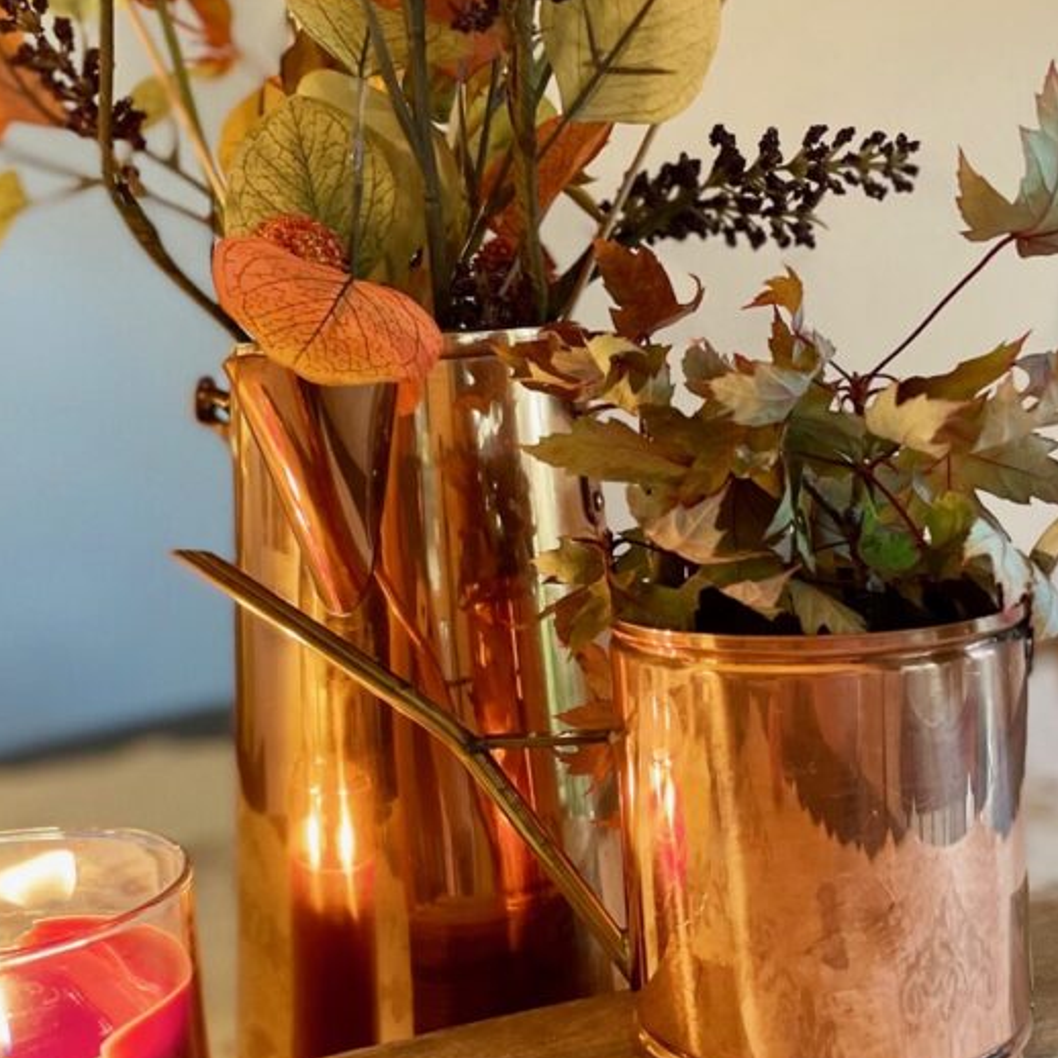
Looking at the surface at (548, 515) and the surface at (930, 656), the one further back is the surface at (548, 515).
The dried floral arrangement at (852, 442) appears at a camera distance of 559 mm.
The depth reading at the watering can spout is 595 mm.
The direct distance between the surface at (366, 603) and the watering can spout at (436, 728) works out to 61 mm.
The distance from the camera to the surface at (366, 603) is 639 mm.
